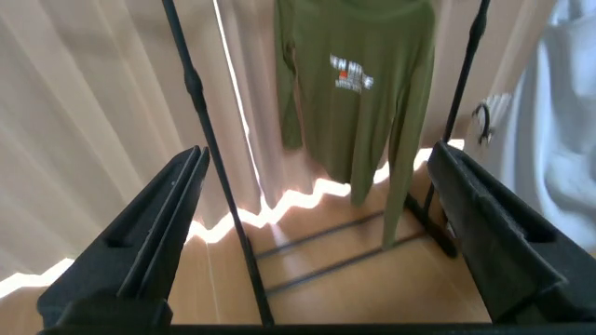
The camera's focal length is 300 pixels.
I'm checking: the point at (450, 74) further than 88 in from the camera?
Nope.
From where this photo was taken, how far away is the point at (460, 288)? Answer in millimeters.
Roughly 1009 mm from the viewpoint.
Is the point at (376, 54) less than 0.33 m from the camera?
Nope.
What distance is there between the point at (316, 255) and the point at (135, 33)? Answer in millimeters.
About 891 mm, straight-line.
